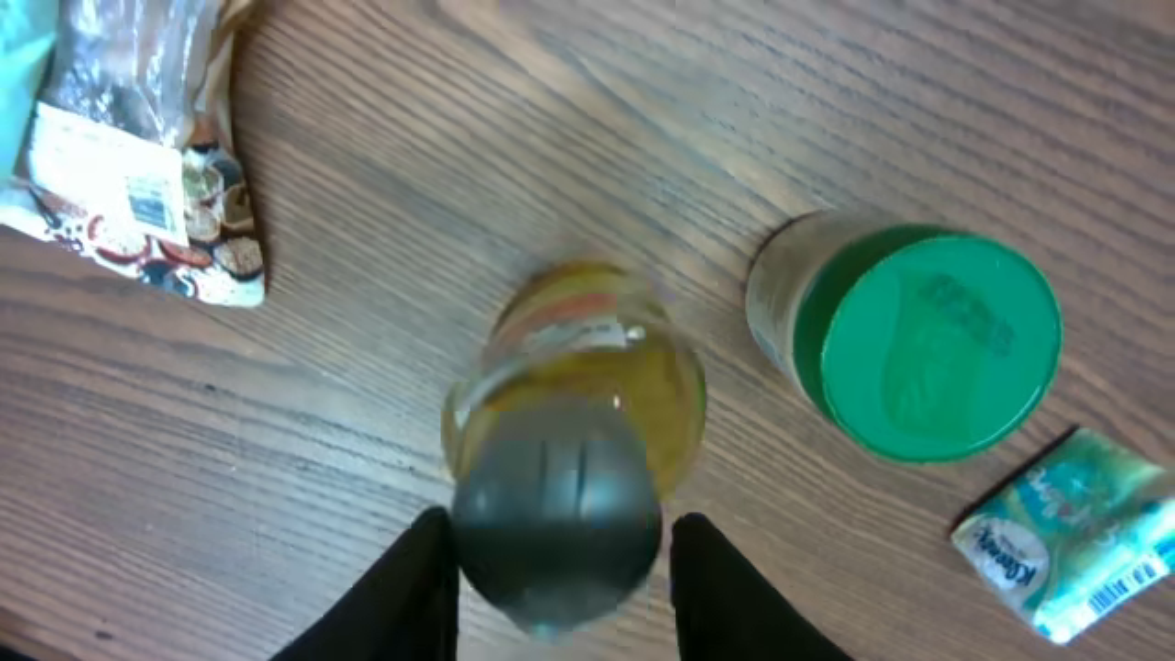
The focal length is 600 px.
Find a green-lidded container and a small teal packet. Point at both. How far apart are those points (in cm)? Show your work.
Green-lidded container: pixel (904, 313), depth ≈ 15.8 cm
Small teal packet: pixel (1067, 540), depth ≈ 22.7 cm
Difference in the image plane ≈ 13.3 cm
Depth difference = 22.7 − 15.8 = 6.9 cm
Distance = √(difference in the image plane² + depth difference²) = √(13.3² + 6.9²) = 15.0 cm
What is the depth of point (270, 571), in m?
0.277
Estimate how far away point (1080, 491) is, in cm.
23.5
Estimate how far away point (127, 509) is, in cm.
27.0
